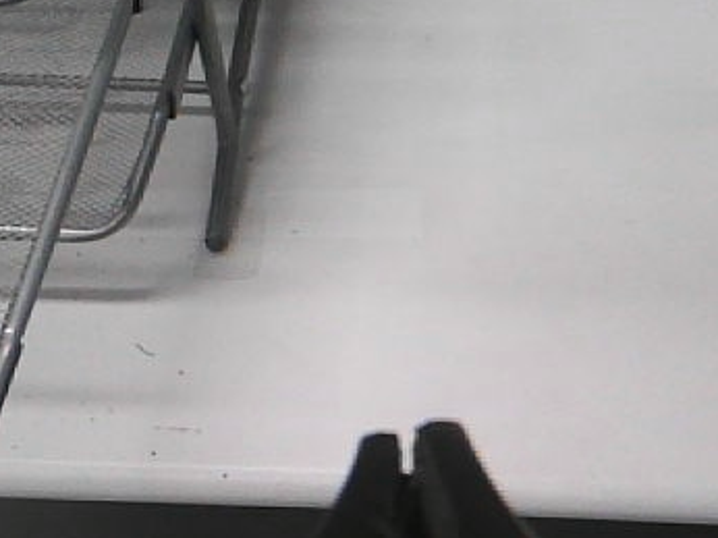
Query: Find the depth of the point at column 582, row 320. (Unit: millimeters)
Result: 449
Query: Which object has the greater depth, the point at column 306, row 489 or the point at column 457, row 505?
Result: point at column 306, row 489
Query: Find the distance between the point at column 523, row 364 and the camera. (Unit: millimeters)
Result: 440
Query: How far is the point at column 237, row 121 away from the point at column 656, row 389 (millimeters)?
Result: 239
